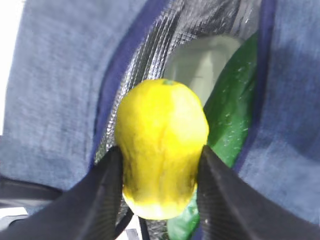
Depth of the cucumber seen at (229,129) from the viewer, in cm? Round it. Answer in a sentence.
The cucumber seen at (229,129) appears at a camera distance of 15 cm.
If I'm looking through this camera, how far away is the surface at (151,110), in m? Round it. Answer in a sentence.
The range from the camera to the surface at (151,110) is 0.11 m.
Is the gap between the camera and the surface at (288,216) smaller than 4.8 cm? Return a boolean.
false
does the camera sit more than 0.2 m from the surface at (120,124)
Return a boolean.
false
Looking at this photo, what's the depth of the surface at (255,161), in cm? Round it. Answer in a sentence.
Seen from the camera, the surface at (255,161) lies at a depth of 16 cm.
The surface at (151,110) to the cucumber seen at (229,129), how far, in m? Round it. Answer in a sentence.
The actual distance between the surface at (151,110) and the cucumber seen at (229,129) is close to 0.07 m.
